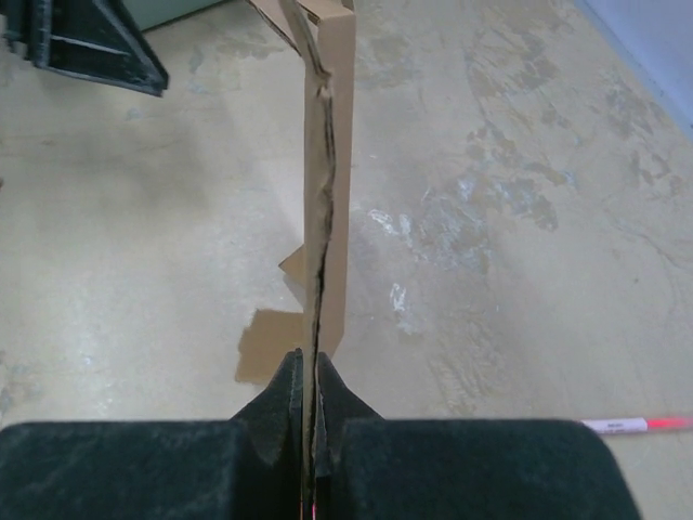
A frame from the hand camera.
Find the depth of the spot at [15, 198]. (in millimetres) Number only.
422
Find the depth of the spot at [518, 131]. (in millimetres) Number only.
488
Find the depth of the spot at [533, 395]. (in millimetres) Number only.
378
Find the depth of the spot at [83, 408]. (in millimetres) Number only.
350
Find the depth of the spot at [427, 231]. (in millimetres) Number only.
433
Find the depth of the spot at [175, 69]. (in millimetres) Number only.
499
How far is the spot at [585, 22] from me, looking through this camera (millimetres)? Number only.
563
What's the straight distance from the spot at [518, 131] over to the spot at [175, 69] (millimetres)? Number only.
366
